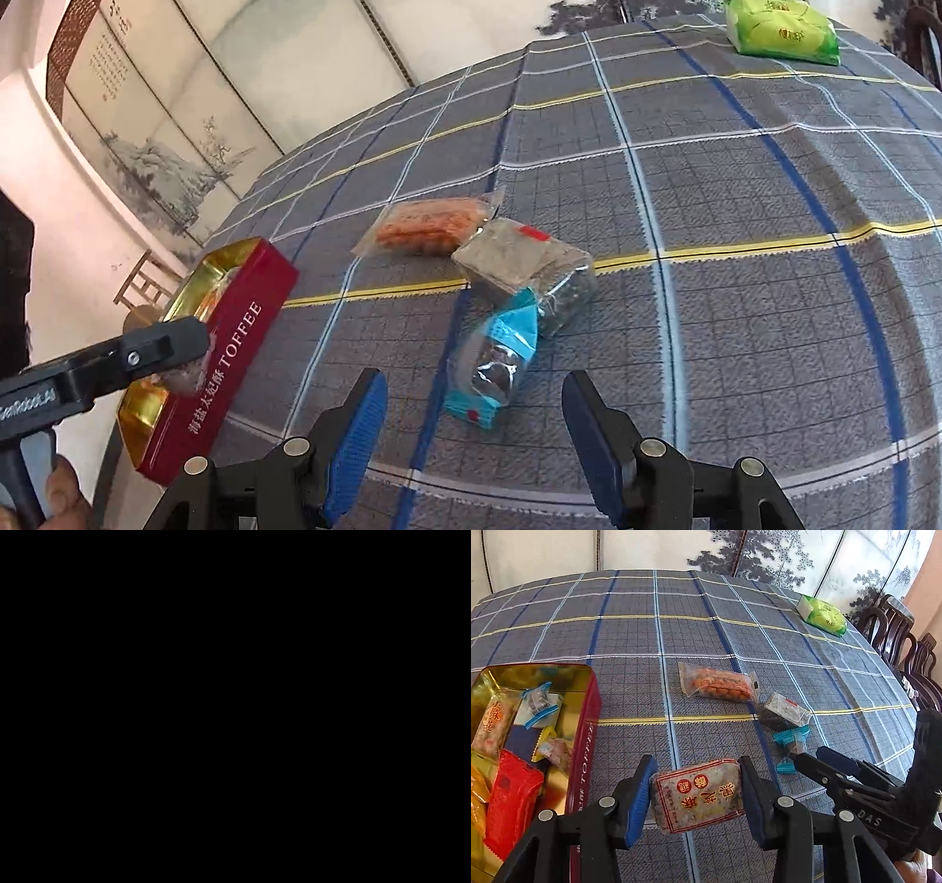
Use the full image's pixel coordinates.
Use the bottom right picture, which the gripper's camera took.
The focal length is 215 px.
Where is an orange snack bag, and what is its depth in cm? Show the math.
Pixel: (719, 686)
Edge pixels: (679, 678), (756, 690)
Apparent size = sqrt((756 - 679)**2 + (690 - 678)**2) = 78 px
Real size ~ 9.8 cm
Distance = focal length * real size / apparent size = 215 * 9.8 / 78 = 27.0 cm
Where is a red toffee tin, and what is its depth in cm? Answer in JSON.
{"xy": [584, 734], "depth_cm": 16.6}
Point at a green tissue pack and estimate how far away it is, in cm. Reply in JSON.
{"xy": [824, 616], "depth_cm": 45.4}
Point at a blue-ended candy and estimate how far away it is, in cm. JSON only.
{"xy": [791, 748], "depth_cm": 21.7}
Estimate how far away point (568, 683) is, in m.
0.217
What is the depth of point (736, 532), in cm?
55.6
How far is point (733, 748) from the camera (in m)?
0.231
